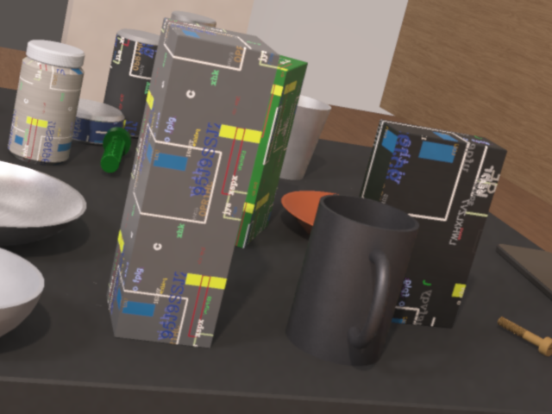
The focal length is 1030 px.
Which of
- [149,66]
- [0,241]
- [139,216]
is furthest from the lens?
[149,66]

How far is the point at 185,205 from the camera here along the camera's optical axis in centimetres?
68.6

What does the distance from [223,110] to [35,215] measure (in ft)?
0.913

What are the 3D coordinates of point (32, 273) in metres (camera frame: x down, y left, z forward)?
(0.044, 0.162, 0.679)

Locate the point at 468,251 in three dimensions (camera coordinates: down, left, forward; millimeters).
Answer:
(37, -161, 858)

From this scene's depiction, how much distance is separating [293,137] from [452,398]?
52.3 centimetres

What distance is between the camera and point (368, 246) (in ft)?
2.388

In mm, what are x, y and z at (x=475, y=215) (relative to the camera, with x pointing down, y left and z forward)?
(7, -164, 847)

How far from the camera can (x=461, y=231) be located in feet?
2.785

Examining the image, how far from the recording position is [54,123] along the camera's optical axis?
1033 mm

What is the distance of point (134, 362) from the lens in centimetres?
67.7

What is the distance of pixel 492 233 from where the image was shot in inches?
47.94

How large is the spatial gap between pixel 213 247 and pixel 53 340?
0.403 ft

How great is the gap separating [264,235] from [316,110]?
25.0 centimetres

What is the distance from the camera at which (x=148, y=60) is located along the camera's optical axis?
1209 mm

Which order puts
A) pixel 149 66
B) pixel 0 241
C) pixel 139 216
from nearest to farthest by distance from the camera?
pixel 139 216, pixel 0 241, pixel 149 66

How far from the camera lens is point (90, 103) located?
3.958ft

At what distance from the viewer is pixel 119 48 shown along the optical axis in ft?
3.977

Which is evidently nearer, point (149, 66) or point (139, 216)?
point (139, 216)

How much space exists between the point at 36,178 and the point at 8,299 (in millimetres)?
239

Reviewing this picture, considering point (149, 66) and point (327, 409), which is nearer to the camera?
point (327, 409)

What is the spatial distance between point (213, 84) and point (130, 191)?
0.118 metres
